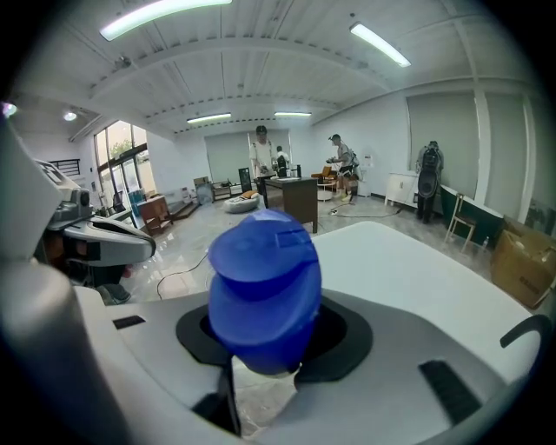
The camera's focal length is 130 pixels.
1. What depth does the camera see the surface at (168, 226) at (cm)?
276.5
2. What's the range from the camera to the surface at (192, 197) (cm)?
446.2
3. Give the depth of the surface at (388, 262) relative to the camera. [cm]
58.7
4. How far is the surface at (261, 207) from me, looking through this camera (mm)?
3242
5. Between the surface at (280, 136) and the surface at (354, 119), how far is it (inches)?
115.0
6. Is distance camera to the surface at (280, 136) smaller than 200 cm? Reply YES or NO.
NO
